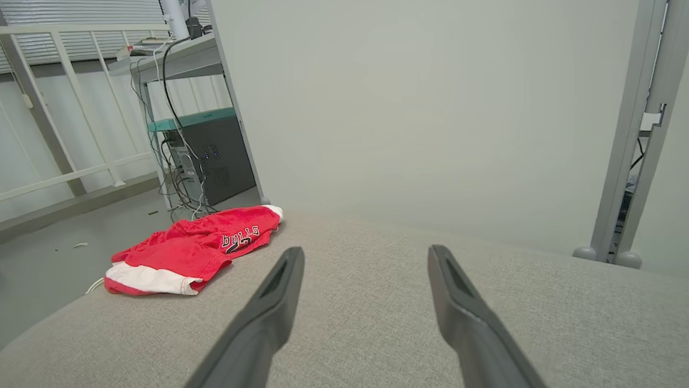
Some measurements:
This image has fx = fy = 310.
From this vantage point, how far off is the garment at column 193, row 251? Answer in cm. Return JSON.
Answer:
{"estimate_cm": 44.1}
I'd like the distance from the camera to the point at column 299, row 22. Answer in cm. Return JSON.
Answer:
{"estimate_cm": 77.7}
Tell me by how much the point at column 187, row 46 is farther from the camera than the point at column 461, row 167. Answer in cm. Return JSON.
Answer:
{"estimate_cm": 42.1}
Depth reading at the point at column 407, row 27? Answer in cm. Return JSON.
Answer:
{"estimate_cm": 63.3}
